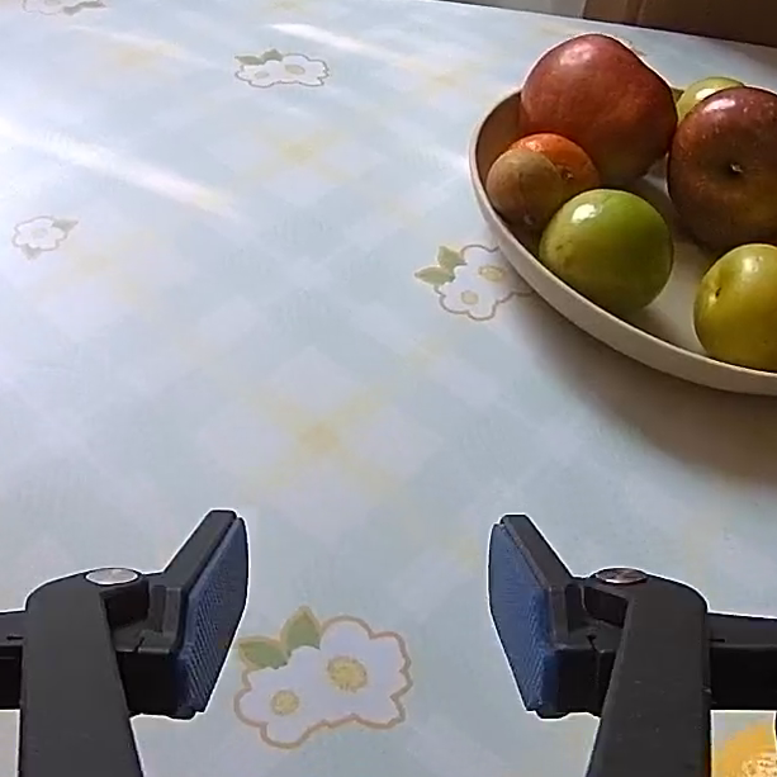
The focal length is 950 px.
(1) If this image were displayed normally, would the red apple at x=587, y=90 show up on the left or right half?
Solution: right
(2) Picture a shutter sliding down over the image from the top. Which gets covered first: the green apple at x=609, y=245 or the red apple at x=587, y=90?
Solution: the red apple
